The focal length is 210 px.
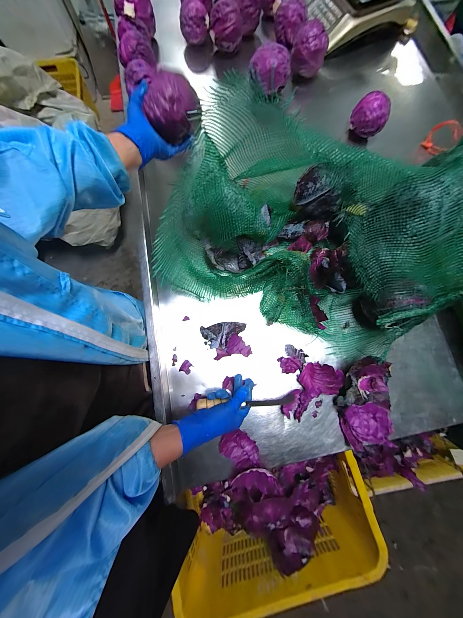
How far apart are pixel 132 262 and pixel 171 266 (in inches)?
43.23

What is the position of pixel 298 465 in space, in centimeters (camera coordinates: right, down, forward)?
(20.4, 47.6, 62.5)

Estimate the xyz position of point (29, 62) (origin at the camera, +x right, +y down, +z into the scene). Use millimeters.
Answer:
(-897, -1092, 910)

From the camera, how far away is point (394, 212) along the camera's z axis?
0.400 metres

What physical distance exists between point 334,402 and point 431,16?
4.560 feet

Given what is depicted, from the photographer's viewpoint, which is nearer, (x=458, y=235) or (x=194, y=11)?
(x=458, y=235)

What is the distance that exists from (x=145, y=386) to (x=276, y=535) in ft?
2.033

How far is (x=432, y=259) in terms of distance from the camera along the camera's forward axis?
38.9cm

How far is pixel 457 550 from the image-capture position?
1046mm

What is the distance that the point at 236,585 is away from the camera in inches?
24.46

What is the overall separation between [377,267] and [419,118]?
771 millimetres

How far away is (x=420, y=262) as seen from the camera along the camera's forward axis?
1.274 feet

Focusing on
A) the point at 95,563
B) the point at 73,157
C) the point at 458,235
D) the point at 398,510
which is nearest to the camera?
the point at 95,563

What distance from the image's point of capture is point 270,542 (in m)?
0.589

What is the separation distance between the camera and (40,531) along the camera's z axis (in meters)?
0.188

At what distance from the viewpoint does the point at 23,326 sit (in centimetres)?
18.5

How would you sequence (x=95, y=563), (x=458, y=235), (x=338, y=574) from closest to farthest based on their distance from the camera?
(x=95, y=563) < (x=458, y=235) < (x=338, y=574)

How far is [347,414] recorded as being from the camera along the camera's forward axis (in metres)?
0.443

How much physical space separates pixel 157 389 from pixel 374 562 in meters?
0.768

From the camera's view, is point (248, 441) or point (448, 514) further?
point (448, 514)

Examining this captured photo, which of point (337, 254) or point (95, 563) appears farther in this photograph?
point (337, 254)

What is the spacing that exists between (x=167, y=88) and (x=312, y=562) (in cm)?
125.9

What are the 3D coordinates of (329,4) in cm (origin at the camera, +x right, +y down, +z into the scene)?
(33.3, -102.8, 69.4)
